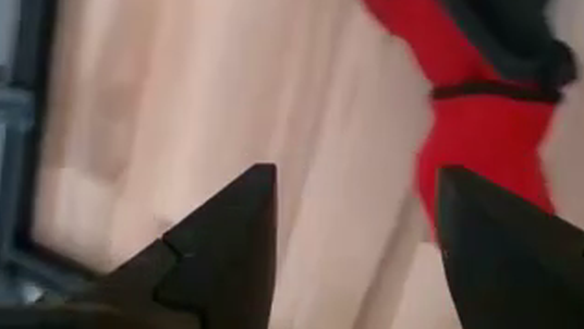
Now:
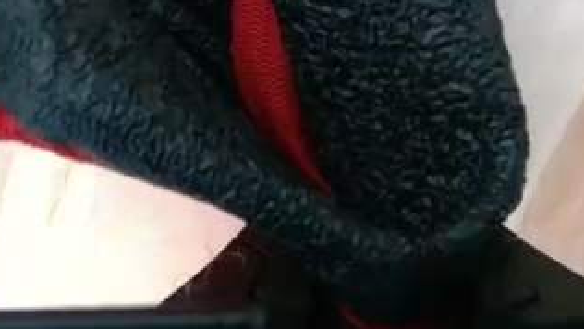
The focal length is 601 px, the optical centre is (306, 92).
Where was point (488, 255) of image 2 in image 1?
on the gripper
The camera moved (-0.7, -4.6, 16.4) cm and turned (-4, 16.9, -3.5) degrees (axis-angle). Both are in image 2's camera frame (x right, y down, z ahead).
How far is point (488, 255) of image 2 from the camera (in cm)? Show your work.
Match in image 1: it moves with the camera, so can't triangulate
Estimated depth ~ 7.0 cm
